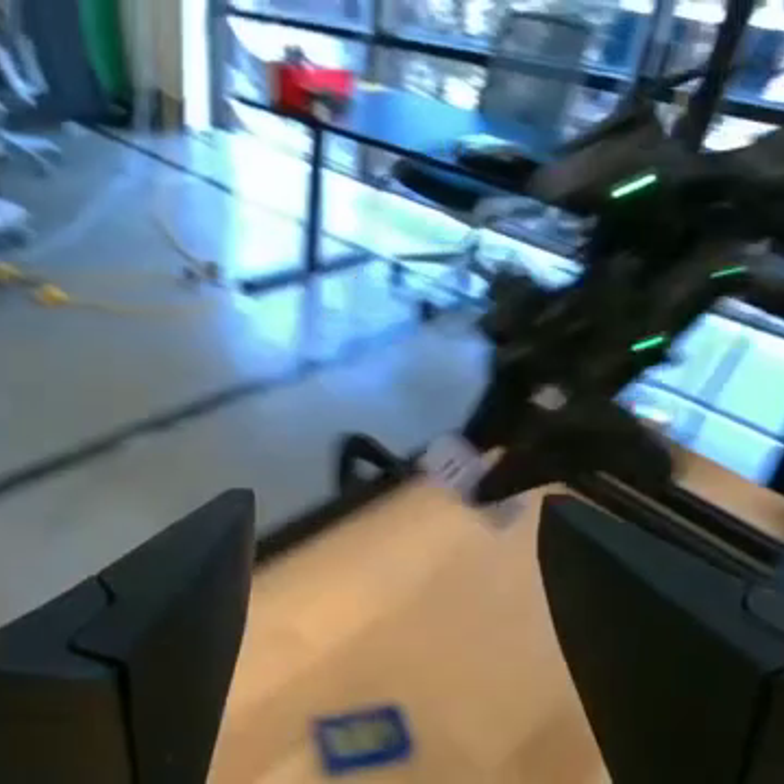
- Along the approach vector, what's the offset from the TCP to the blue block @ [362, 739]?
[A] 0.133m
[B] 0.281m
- B
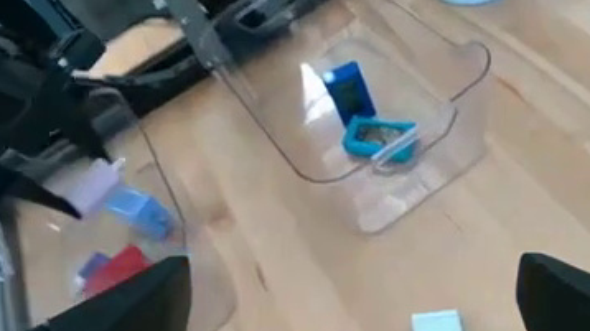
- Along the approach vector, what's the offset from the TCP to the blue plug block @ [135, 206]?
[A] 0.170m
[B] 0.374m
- B
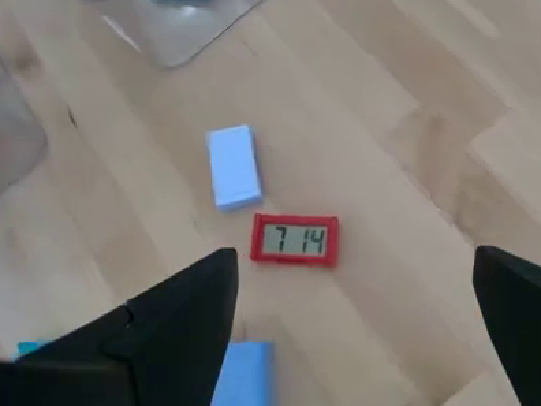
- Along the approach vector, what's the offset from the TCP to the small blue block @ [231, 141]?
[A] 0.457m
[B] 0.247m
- B
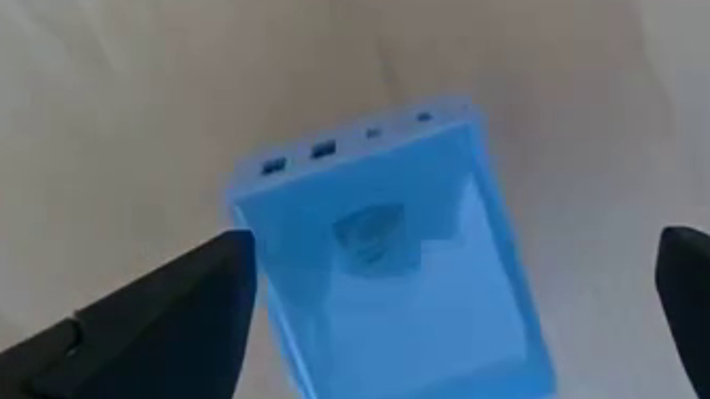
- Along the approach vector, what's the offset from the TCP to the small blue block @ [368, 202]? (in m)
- 0.007m
